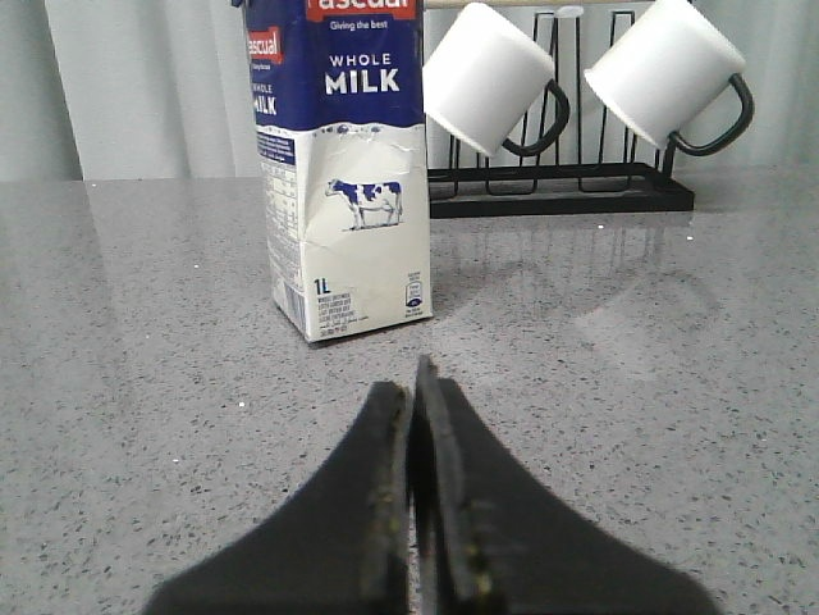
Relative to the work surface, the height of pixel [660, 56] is 12.9 cm.
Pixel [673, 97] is 9.9 cm above the work surface.
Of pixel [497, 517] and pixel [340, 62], pixel [497, 517] is lower.
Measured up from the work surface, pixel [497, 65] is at 12.7 cm.
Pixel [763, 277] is 0.0 cm above the work surface.
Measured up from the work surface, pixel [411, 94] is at 12.7 cm.
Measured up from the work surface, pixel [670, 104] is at 9.4 cm.
